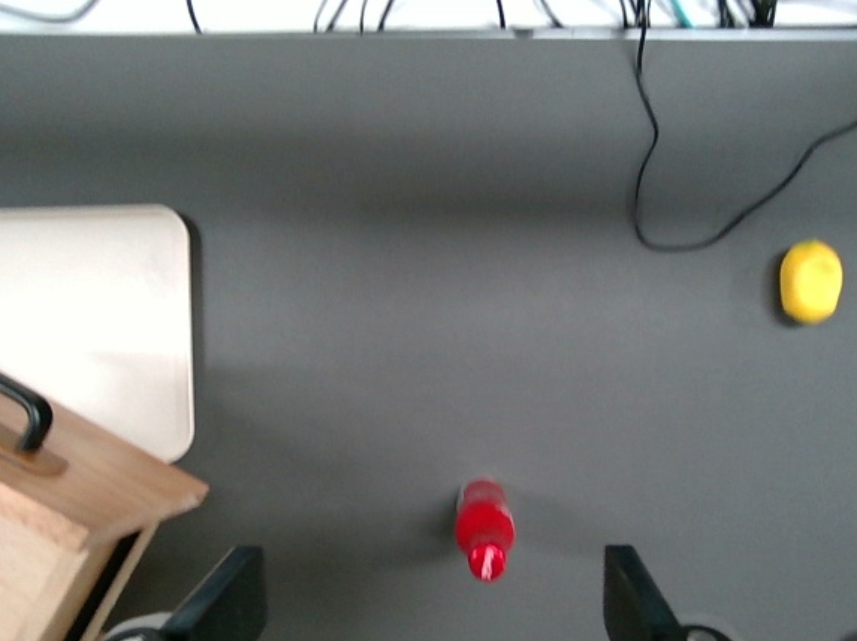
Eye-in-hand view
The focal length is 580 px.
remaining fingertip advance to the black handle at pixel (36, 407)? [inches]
7in.
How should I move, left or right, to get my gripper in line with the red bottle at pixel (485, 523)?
Right.
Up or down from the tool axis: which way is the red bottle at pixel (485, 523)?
Down.
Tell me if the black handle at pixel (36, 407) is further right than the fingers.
No.
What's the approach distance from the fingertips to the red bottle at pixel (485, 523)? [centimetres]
31cm.
